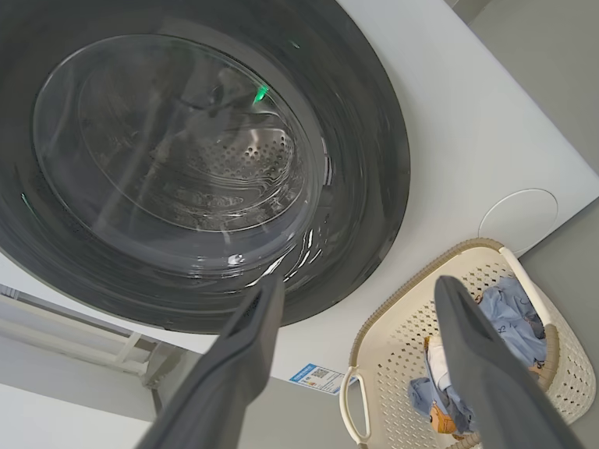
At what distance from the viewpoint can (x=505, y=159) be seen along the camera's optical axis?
16.54 inches

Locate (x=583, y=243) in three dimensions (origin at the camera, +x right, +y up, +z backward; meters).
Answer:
(0.370, -0.025, -0.462)

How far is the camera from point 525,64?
73.0cm

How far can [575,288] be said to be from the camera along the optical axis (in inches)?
17.63

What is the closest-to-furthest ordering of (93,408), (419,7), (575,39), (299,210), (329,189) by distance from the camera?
1. (419,7)
2. (329,189)
3. (299,210)
4. (575,39)
5. (93,408)

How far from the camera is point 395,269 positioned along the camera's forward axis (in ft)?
1.722

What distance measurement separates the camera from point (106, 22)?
332 millimetres

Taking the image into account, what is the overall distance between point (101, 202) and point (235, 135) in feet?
0.592

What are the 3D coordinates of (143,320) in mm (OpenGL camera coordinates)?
(-205, -129, -543)

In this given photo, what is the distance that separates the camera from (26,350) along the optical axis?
1552 mm

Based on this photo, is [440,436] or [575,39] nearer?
[440,436]

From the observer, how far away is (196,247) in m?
0.537

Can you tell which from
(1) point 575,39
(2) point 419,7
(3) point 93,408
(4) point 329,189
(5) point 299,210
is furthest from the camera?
(3) point 93,408

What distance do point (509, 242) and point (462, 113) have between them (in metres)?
0.216

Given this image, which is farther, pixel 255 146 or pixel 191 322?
pixel 191 322

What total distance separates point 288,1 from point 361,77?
0.084 meters

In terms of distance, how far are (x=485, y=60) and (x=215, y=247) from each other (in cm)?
39.3

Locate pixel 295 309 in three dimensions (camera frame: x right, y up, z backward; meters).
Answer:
(-0.004, -0.114, -0.523)

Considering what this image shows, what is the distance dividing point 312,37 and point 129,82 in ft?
0.627

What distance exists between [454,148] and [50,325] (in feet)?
5.440

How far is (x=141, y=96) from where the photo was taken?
413 mm

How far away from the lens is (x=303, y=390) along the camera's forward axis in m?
0.871

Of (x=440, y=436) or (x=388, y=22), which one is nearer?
(x=388, y=22)
